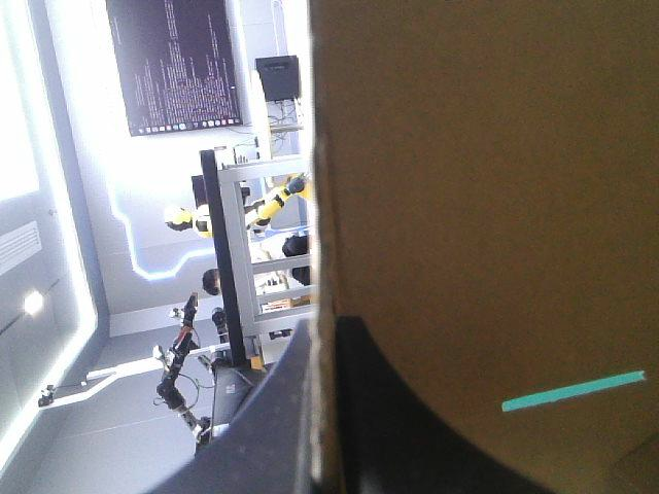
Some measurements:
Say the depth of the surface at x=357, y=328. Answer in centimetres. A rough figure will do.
11 centimetres.
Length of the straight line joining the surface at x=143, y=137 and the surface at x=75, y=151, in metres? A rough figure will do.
0.60 metres.
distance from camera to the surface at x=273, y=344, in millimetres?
1498 millimetres.
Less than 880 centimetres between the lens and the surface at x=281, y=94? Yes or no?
Yes.
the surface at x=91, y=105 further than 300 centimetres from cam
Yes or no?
Yes.
